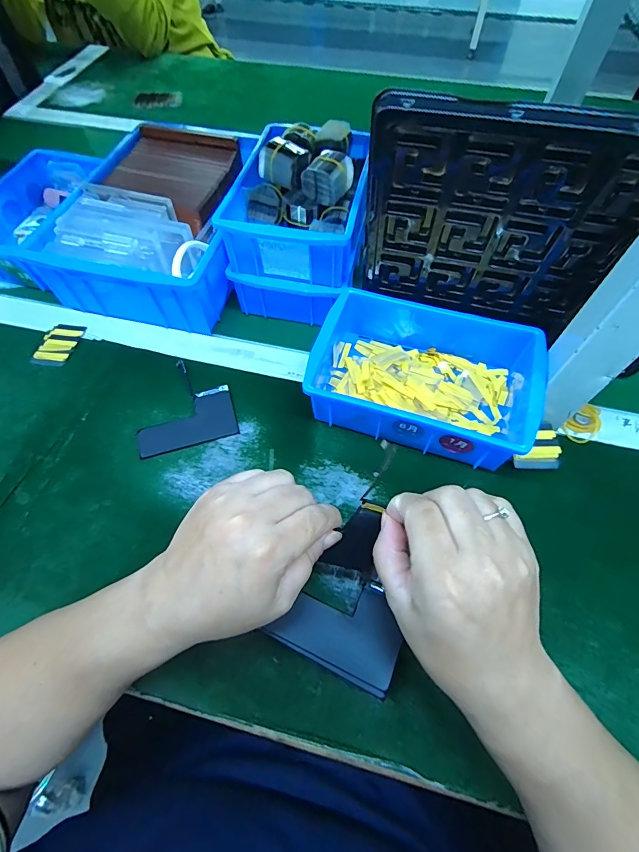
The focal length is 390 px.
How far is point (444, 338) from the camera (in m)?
0.35
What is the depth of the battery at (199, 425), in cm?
39.3
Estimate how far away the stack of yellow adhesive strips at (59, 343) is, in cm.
44.2
